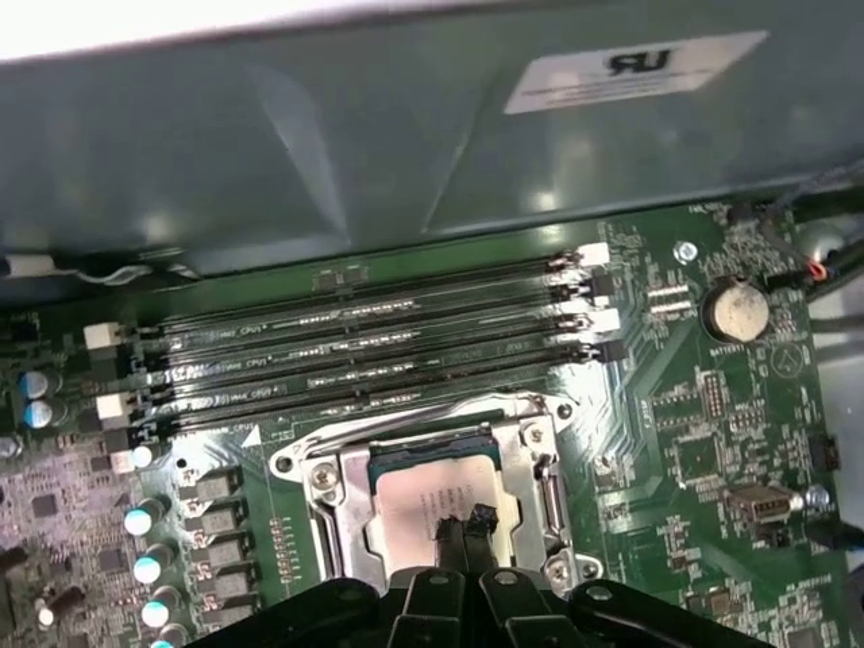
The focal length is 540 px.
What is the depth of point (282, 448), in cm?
17.5
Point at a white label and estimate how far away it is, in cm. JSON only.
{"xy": [677, 66], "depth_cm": 7.1}
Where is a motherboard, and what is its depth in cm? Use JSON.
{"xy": [164, 509], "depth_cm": 17.1}
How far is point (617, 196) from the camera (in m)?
0.159
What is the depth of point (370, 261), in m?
0.176
